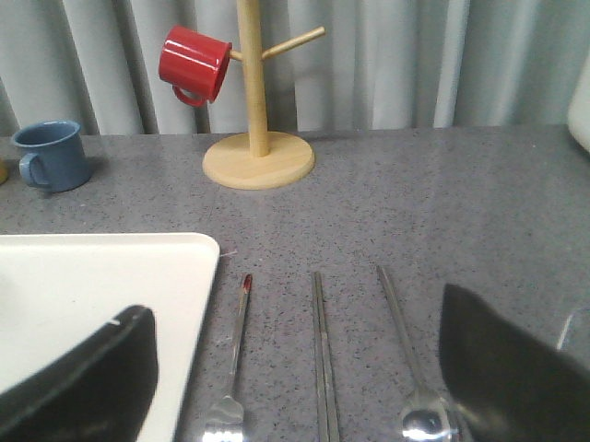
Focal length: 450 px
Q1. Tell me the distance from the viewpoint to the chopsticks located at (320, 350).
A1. 0.347 m

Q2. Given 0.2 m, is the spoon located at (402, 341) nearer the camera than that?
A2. no

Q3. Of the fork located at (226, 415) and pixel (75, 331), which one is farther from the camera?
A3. pixel (75, 331)

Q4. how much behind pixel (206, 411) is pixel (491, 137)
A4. 0.334 m

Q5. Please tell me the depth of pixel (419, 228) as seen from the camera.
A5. 0.471 m

